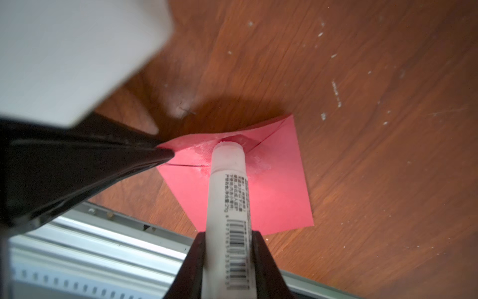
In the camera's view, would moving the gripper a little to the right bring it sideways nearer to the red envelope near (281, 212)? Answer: yes
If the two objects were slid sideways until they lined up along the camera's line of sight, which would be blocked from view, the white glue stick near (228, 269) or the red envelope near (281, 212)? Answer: the red envelope
